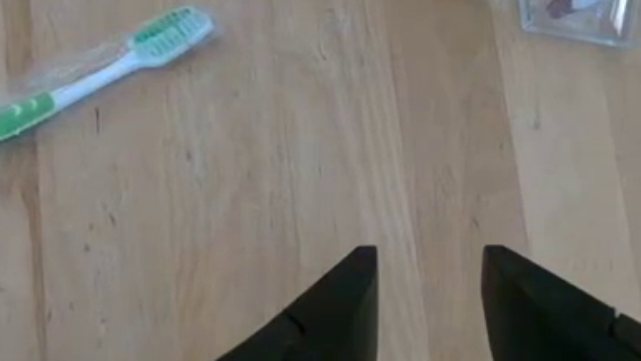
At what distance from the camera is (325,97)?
0.718ft

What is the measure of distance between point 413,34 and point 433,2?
17 millimetres

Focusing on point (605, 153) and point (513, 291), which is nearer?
point (513, 291)

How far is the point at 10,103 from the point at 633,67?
0.257m

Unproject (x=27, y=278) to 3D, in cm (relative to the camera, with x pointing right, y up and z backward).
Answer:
(-10.6, -3.6, -20.7)

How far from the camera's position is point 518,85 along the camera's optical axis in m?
0.222

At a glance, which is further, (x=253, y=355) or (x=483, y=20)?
(x=483, y=20)

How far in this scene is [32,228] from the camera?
0.209 metres

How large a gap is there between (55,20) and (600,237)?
0.238 meters

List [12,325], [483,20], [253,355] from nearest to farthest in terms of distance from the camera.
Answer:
[253,355] < [12,325] < [483,20]

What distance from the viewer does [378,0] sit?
8.85 inches

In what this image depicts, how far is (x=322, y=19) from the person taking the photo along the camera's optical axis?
223mm

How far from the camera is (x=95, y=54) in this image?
0.714 feet

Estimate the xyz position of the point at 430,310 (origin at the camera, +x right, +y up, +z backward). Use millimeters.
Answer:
(44, -52, -210)

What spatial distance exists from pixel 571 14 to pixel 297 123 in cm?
13.3

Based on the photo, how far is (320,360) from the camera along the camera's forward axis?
0.061 metres

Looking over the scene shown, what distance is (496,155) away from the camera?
0.218m

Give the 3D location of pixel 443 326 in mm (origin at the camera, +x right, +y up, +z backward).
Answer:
(49, -58, -209)

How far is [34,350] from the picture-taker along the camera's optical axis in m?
0.203

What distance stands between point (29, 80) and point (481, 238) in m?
0.187

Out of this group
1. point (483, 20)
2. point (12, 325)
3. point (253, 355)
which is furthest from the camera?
point (483, 20)

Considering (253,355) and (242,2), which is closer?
(253,355)

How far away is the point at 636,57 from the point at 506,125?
7.2 centimetres
